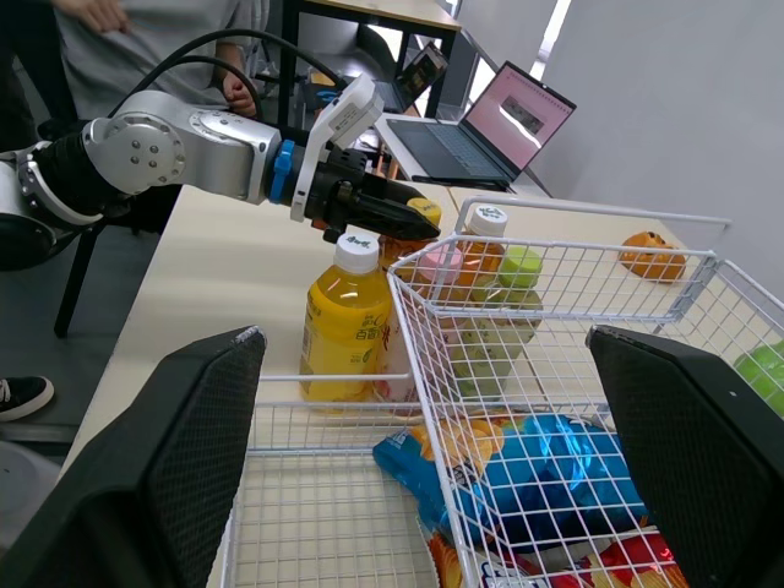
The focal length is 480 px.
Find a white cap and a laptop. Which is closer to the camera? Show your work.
White cap: pixel (358, 250), depth ≈ 31.0 cm
Laptop: pixel (518, 113), depth ≈ 102.7 cm
Compare the depths: 31.0 < 102.7
Closer to the camera: white cap
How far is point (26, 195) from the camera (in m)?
0.326
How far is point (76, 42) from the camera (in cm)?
90.5
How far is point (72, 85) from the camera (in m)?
0.943
